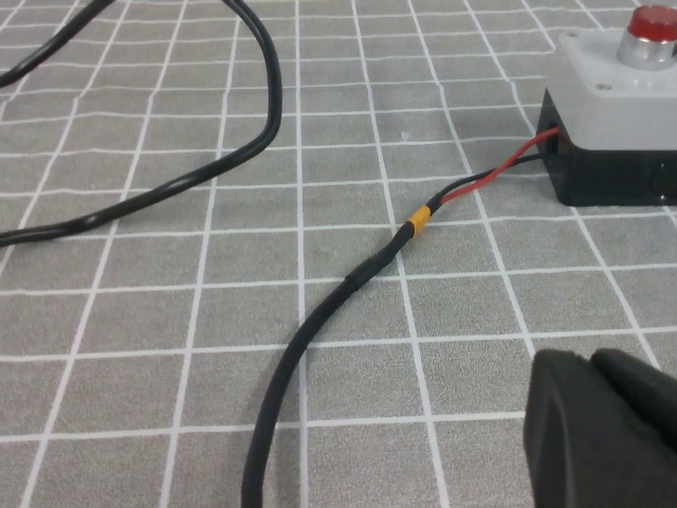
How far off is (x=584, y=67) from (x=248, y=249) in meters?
0.189

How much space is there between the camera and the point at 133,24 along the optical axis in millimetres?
535

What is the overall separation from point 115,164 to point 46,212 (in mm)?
52

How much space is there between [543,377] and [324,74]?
0.392 m

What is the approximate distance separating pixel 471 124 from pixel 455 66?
0.261 feet

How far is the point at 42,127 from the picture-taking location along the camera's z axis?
16.44 inches

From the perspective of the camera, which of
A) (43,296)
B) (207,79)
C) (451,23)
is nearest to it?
(43,296)

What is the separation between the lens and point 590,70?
31.6 centimetres

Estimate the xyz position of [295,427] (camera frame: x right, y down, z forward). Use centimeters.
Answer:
(-1.4, 6.3, 24.7)

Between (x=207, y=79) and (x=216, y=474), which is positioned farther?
(x=207, y=79)

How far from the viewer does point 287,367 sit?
261 mm

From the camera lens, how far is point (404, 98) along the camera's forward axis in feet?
1.415

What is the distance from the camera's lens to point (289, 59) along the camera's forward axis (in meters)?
0.478

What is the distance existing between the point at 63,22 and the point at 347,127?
0.961ft

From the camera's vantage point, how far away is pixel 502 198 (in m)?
0.349

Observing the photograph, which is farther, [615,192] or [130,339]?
[615,192]

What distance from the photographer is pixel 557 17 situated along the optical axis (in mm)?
521

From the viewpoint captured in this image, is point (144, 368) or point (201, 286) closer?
point (144, 368)

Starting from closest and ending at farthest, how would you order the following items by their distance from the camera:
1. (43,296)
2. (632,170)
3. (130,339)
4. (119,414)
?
(119,414), (130,339), (43,296), (632,170)

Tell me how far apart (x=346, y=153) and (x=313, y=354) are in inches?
6.08

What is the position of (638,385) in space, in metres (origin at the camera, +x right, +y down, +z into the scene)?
(0.046, 0.018, 0.096)

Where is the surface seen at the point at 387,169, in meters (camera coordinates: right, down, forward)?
(0.033, -0.054, 0.373)

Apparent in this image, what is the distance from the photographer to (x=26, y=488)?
9.16 inches
